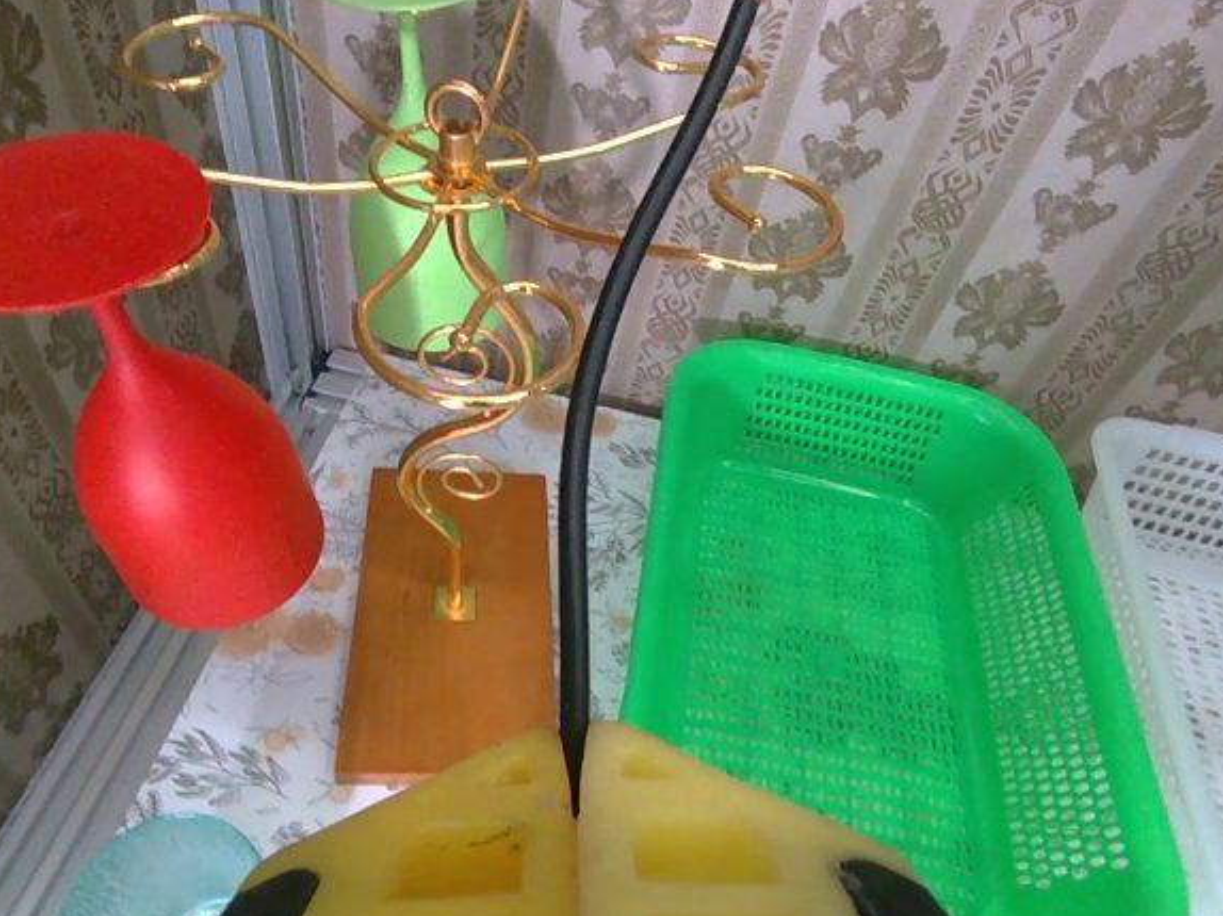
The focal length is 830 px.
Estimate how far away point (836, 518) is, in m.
0.610
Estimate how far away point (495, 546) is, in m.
0.542
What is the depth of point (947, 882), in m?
0.454
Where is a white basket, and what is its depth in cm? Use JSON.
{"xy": [1164, 493], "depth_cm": 58.8}
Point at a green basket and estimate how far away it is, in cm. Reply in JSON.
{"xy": [876, 635], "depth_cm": 55.1}
